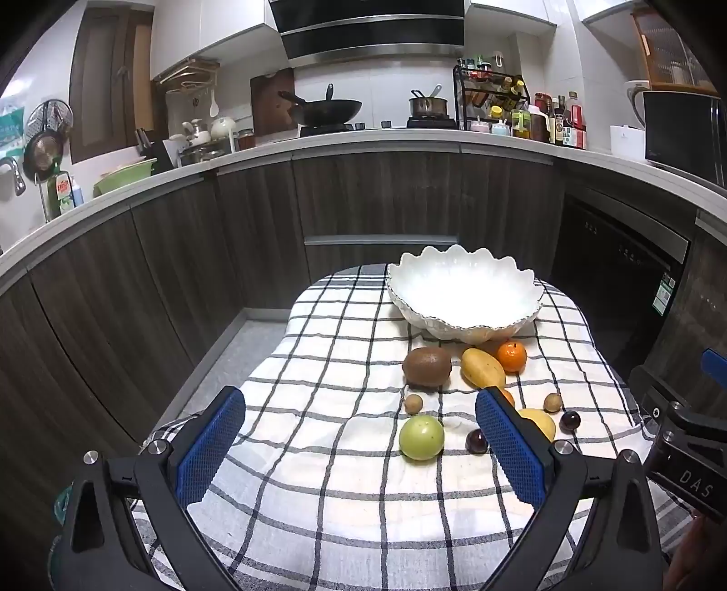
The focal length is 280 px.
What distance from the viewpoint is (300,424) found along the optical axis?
318 millimetres

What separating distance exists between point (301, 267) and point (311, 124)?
0.641m

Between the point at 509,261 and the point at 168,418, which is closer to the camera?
the point at 509,261

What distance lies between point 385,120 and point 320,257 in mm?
846

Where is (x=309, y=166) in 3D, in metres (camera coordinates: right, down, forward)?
(-0.183, -0.516, 0.901)

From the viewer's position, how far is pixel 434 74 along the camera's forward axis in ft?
3.348

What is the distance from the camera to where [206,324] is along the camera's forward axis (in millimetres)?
1046

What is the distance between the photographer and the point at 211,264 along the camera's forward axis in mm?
1054

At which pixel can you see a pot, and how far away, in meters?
(427, 106), 0.899 meters

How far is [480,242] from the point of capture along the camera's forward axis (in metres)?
0.958

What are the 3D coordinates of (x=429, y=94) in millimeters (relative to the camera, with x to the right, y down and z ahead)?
(354, -1110, 1099)

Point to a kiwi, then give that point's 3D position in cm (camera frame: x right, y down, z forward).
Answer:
(427, 366), at (8.3, 7.1, 33.6)

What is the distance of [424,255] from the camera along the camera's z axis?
573mm

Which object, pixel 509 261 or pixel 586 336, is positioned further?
pixel 509 261

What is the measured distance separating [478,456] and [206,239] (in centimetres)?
115.8

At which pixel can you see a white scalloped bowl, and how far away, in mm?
(464,291), 542 mm

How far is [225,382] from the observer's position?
1030 millimetres

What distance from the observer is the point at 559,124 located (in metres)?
0.720

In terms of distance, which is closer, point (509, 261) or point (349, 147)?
point (509, 261)

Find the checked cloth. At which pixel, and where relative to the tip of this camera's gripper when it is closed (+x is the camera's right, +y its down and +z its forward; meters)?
(327,355), offset (-0.050, 0.036, 0.296)

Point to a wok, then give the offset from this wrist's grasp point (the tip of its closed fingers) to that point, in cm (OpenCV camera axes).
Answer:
(325, 109), offset (-14.1, -84.0, 78.2)

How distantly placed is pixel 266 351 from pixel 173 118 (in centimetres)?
160.1

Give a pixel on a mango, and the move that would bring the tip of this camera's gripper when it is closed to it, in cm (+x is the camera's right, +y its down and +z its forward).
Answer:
[483,367], offset (16.1, 4.1, 20.5)
